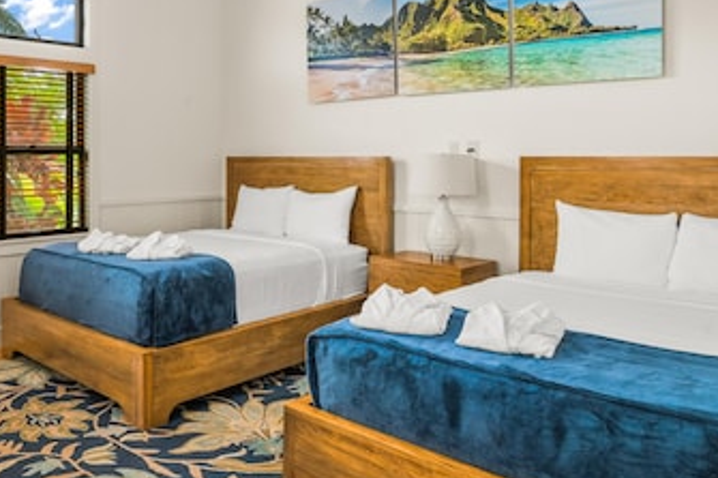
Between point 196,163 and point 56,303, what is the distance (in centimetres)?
204

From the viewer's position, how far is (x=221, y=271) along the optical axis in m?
3.48

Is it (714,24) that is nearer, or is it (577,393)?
(577,393)

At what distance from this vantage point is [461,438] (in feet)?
6.93

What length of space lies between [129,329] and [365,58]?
8.33ft

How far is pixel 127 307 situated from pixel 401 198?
2.13m

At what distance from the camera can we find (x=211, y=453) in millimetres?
2890

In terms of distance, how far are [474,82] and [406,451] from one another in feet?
8.72

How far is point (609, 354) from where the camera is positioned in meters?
2.27

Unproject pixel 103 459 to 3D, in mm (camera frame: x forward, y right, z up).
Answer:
(2749, -1070, -926)

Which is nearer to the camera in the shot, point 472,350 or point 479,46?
point 472,350

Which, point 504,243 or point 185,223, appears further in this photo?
point 185,223

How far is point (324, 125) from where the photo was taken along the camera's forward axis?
496 centimetres

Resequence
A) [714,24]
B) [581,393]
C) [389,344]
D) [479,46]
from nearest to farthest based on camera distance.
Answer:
[581,393], [389,344], [714,24], [479,46]

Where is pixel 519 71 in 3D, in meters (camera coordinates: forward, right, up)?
(4.08, 0.89, 0.97)

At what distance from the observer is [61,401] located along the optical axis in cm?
333

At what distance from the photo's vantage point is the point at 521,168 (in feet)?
13.4

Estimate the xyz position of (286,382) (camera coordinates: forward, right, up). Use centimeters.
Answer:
(384, -43, -80)

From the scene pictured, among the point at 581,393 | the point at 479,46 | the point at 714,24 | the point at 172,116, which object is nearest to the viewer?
the point at 581,393

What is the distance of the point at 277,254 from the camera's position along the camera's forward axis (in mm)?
3959

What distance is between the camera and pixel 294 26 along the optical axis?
5.02m

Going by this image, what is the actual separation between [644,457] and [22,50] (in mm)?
4032

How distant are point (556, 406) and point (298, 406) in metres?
0.91
